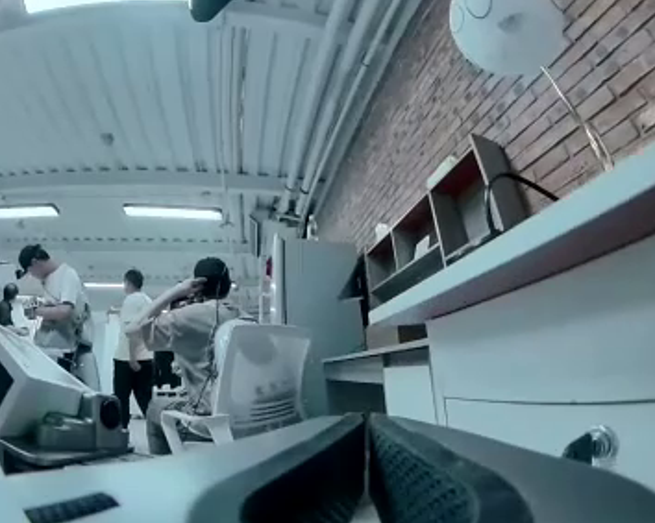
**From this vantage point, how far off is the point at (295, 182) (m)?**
Approx. 2.88 m

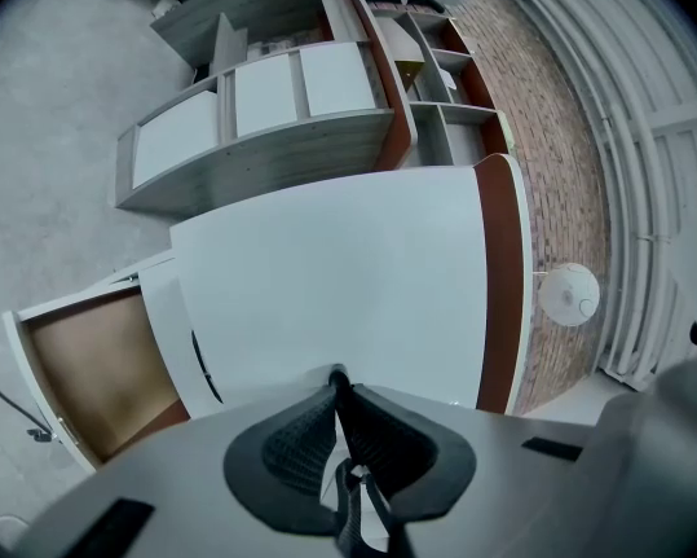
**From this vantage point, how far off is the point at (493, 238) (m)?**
Approx. 0.18 m

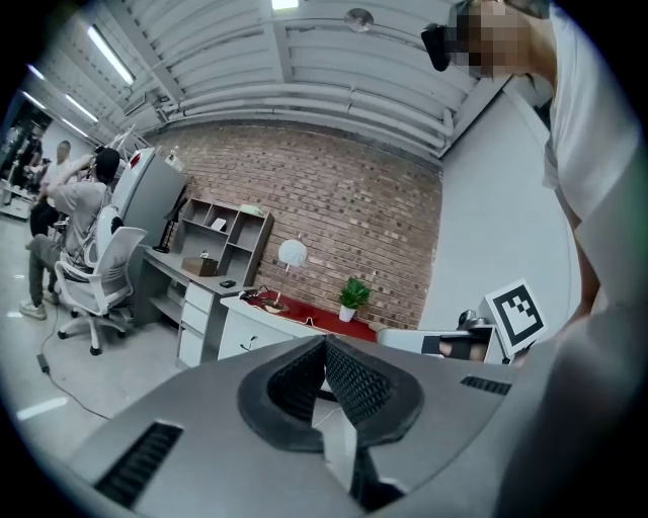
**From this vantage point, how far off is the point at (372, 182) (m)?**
Approx. 1.29 m

